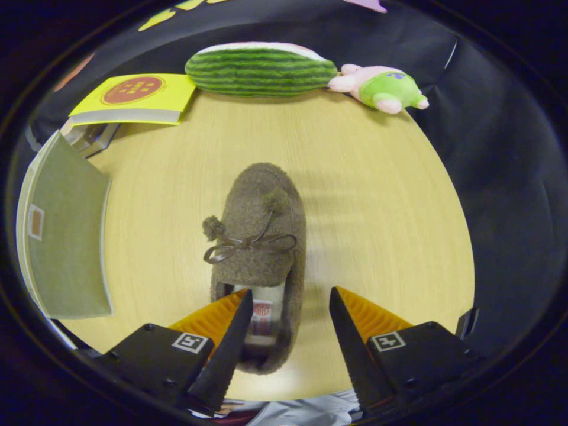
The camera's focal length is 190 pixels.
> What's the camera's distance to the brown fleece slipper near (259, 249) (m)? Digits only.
0.136
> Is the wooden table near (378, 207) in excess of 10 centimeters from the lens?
yes
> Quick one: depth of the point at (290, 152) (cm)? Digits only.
27.0
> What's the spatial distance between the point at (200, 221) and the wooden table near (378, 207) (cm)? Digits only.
23.5
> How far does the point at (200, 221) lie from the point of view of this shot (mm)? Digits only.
218
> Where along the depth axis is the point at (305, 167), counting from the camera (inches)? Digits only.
10.3
